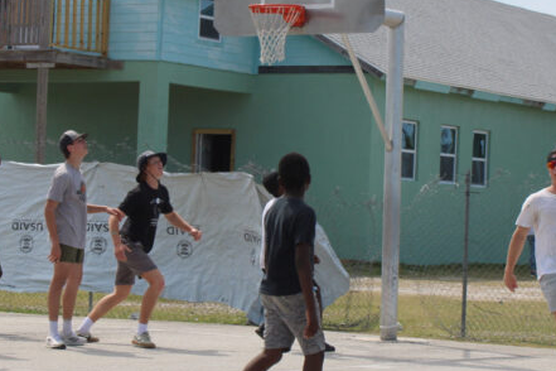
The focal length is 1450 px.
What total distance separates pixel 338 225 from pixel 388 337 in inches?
552

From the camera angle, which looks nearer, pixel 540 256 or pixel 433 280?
pixel 540 256

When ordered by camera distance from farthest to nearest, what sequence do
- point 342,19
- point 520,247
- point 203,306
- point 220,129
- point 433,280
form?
1. point 220,129
2. point 433,280
3. point 203,306
4. point 342,19
5. point 520,247

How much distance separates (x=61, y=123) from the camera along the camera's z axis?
33882 millimetres

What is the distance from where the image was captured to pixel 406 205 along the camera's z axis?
31.2 m

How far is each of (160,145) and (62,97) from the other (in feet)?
15.9

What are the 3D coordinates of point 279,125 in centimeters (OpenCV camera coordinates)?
(3, -130, 3171)

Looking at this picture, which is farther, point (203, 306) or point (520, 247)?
point (203, 306)

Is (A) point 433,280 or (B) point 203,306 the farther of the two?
(A) point 433,280

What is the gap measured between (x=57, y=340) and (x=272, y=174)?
3.70 m

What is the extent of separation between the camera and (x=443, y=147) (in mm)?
33077

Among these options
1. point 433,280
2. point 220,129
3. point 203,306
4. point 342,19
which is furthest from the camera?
point 220,129

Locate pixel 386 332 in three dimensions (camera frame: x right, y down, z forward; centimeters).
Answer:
(114, 155, 1539)

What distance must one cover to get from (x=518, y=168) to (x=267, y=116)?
7.13m

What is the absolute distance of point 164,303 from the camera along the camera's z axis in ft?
64.7

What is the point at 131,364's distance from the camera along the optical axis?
12278 millimetres

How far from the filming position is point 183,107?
33.2 metres

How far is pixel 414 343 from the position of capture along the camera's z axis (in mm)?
15232

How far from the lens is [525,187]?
1406 inches

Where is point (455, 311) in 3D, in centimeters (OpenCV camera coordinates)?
(253, 179, 2081)

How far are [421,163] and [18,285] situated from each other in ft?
46.3

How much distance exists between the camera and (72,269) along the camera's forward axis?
43.7 ft

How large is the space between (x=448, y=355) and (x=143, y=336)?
2.95 metres
